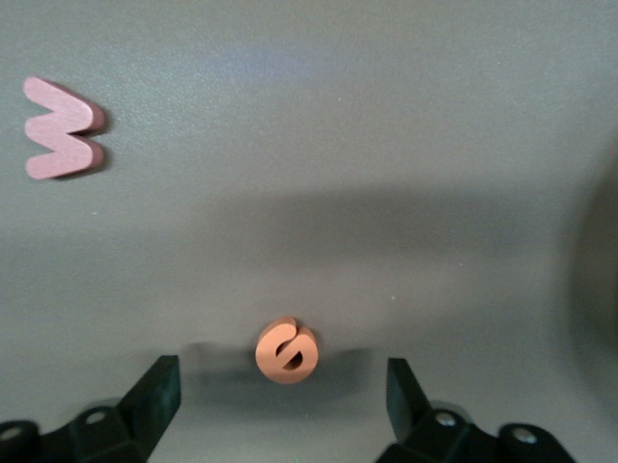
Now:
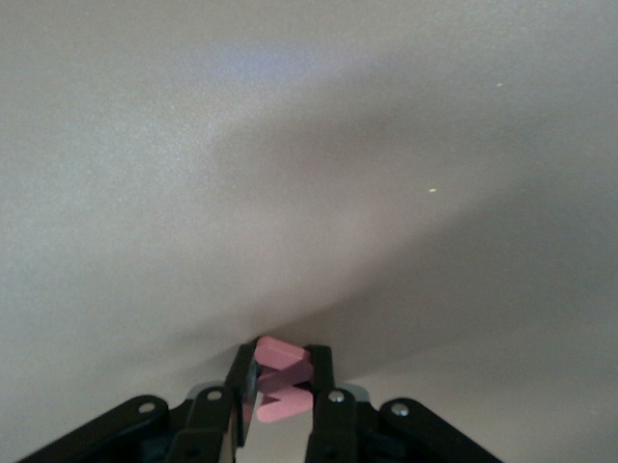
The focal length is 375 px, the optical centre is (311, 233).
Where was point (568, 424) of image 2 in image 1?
[362, 303]
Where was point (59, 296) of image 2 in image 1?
out of view
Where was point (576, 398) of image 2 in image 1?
[377, 276]
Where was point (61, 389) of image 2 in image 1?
out of view
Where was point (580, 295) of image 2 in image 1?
[406, 157]
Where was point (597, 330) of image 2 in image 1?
[414, 202]
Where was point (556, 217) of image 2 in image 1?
[401, 60]
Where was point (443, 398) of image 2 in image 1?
[240, 231]
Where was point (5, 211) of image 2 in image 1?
out of view
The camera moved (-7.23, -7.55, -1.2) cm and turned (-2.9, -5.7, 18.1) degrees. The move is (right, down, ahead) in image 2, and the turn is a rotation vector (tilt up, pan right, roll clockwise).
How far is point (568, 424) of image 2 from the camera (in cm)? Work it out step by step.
Match in image 1: (362, 303)
Lens distortion: small
Corrected for the turn = (362, 303) rotated by (2.9, 5.7, -18.1) degrees = (416, 260)
Disparity in y = 260 - 424 = -164 px
Pixels from centre = 260 - 233 = 27 px
Depth = (focal length * move down - pixels from centre * move ahead) / disparity = (375 * (-7.55) - 27 * (-1.2)) / (-164) = (-2831.25 - (-32.4)) / (-164) = -2798.85 / (-164) = 17.1 cm
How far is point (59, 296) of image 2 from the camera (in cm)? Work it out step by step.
Match in image 1: out of view, so can't triangulate
Estimated depth: about 15.5 cm
